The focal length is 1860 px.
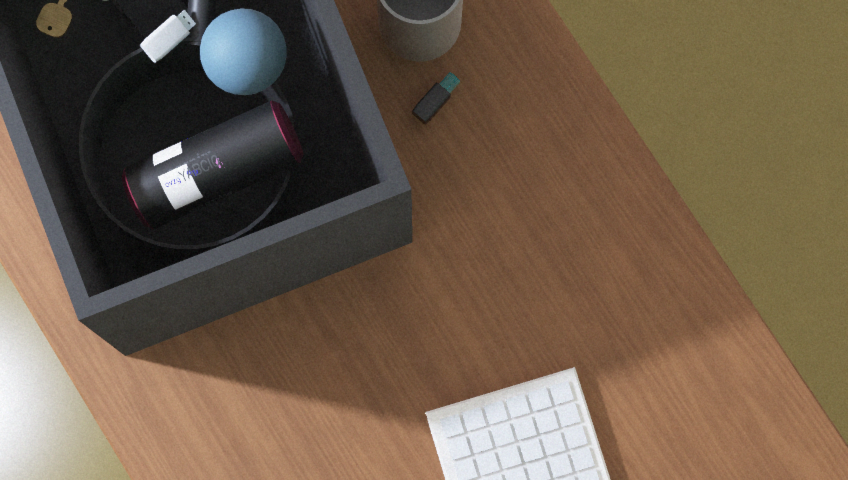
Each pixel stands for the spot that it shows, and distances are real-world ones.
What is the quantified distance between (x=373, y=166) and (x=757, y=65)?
107.8 cm

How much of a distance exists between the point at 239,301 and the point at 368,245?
11.7cm

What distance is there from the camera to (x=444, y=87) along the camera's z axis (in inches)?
62.73

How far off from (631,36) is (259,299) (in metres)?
1.027

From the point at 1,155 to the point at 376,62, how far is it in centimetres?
33.1

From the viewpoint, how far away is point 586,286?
1576mm

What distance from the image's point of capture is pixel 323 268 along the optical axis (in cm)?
153.4

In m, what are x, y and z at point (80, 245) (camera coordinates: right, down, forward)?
(-0.264, 0.004, 1.431)

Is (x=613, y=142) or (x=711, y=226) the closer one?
(x=613, y=142)

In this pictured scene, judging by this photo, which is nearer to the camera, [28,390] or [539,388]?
[539,388]

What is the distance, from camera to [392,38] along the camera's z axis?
1.572m

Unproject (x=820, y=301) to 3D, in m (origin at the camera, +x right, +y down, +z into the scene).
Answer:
(0.507, 0.079, 2.380)

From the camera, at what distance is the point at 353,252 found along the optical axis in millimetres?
1518

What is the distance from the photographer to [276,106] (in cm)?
142.7

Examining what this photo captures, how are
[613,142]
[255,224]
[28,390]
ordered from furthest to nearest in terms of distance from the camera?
[28,390]
[613,142]
[255,224]

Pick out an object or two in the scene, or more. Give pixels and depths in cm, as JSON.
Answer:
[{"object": "ball", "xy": [243, 51], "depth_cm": 140.9}, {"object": "can", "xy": [212, 165], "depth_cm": 141.9}]

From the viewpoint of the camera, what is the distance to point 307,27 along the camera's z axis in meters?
1.613

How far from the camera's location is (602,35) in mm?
2443
